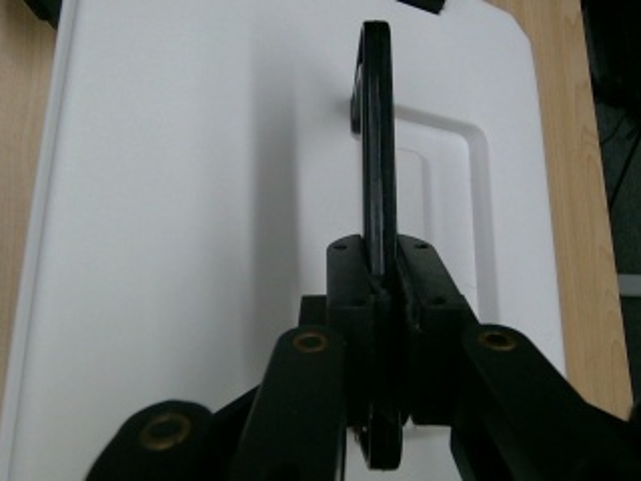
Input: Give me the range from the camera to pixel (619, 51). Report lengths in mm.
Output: I'd estimate 1261 millimeters.
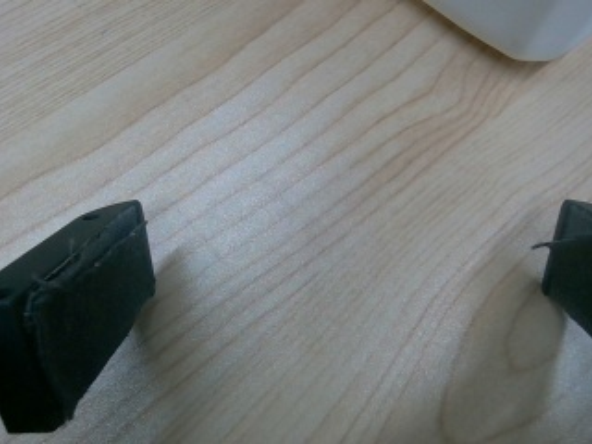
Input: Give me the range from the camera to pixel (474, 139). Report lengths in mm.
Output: I'd estimate 116 millimeters.
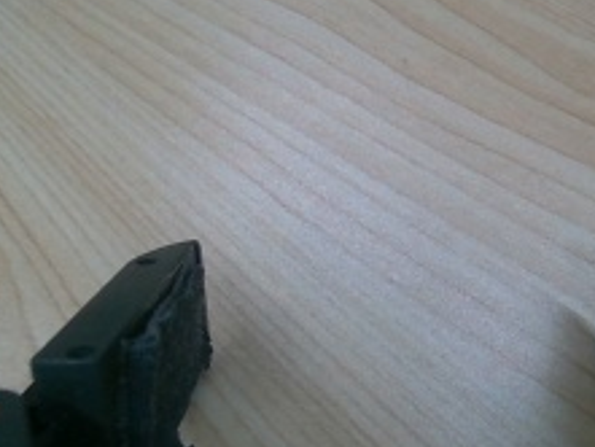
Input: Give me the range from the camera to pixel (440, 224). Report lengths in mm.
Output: I'd estimate 119 millimeters.
